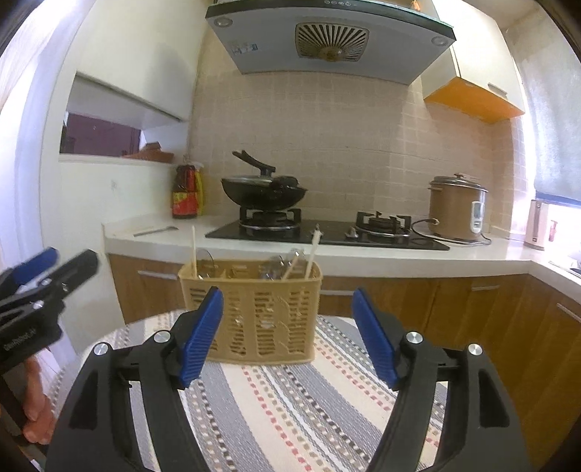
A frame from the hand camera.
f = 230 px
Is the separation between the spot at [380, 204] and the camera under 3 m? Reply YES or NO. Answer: YES
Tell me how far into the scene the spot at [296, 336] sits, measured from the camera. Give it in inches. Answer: 11.5 in
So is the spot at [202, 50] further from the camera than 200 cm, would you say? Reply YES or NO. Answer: NO
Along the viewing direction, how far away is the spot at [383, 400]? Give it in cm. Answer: 22.2 cm
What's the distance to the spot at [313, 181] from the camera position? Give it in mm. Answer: 1046 mm
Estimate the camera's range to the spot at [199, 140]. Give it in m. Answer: 1.039 m
